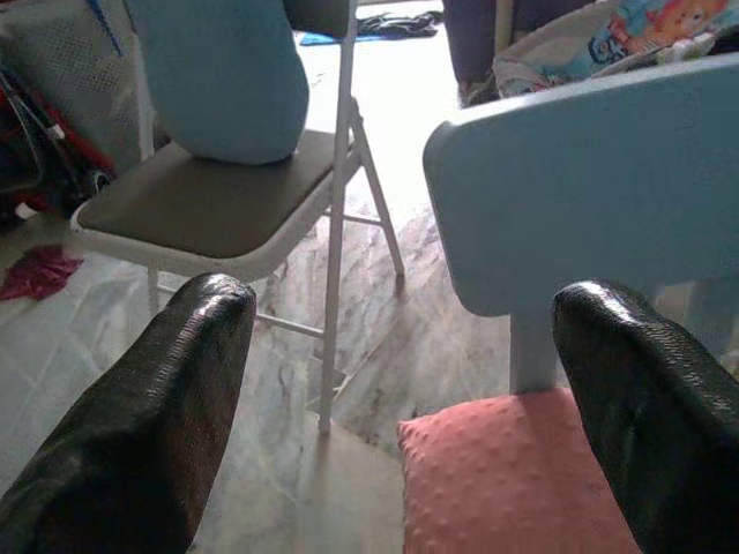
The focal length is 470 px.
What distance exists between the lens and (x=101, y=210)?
74.8 cm

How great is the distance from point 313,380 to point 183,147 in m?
0.498

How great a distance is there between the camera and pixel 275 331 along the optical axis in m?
1.032

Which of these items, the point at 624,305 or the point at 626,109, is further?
the point at 626,109

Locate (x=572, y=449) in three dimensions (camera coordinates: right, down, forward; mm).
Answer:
(173, 150, 411)

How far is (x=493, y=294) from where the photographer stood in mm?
401

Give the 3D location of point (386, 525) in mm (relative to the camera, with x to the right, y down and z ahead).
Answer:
(17, 398, 754)

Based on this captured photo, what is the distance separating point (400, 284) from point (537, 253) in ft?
2.287

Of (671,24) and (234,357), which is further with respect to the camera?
(671,24)

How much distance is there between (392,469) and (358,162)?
52.8cm

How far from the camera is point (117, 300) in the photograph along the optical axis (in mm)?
1169

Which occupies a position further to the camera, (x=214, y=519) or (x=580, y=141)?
(x=214, y=519)

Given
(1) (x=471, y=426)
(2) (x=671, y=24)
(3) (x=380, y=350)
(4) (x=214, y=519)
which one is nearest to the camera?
(1) (x=471, y=426)

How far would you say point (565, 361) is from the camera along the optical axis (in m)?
0.098

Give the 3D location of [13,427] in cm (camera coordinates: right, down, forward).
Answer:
(-74.3, 30.3, 95.5)

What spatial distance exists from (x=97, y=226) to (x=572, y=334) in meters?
0.786

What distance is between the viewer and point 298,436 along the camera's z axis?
868mm

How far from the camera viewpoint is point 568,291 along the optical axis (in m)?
0.095

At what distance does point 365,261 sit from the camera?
1139 millimetres

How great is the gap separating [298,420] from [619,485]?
86.4 centimetres

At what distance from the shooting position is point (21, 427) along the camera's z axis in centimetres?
95.2

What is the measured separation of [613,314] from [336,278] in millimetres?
686

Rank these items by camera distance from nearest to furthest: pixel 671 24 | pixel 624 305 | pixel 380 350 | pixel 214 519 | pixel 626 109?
pixel 624 305, pixel 626 109, pixel 214 519, pixel 380 350, pixel 671 24
